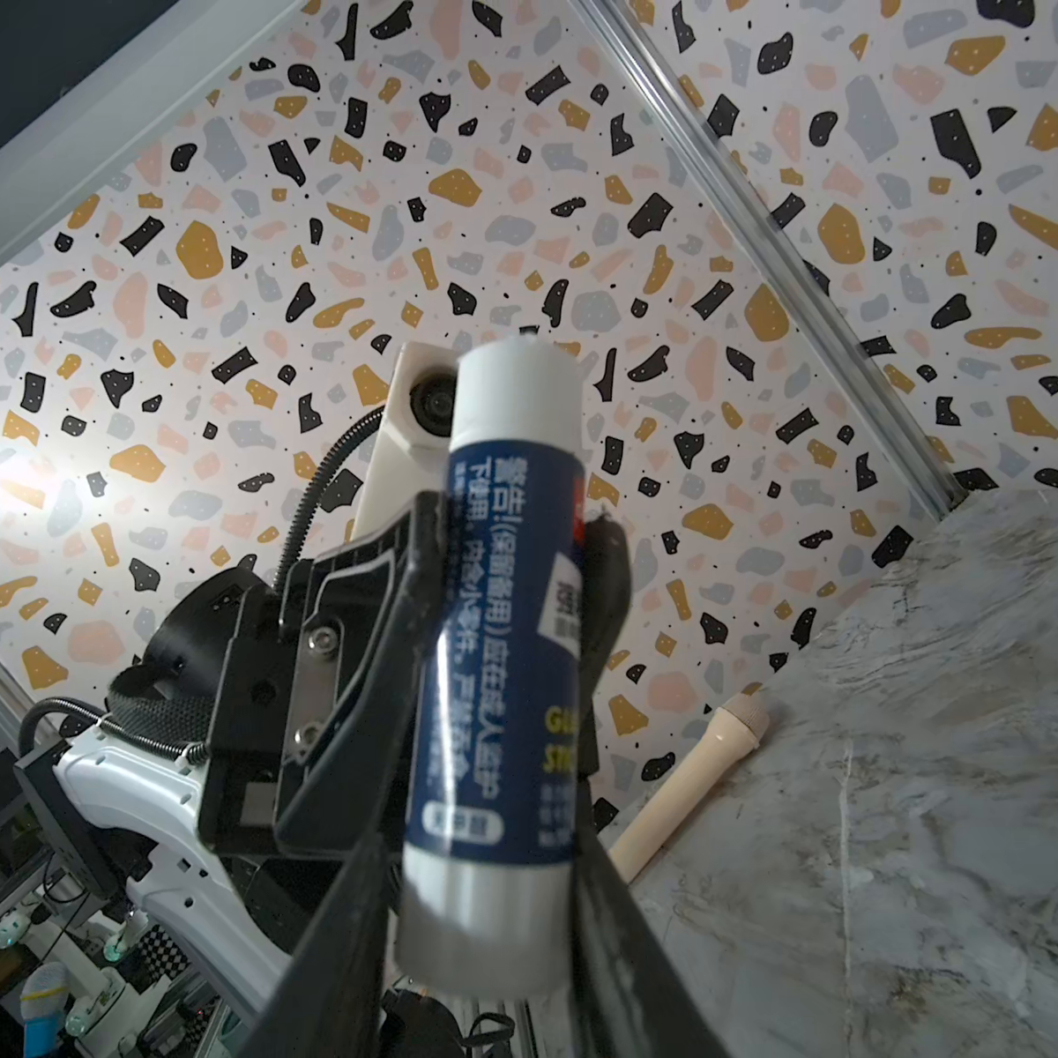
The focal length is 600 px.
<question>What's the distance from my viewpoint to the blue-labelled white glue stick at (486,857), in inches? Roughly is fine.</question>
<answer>3 inches</answer>
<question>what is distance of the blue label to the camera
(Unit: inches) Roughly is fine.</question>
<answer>3 inches</answer>
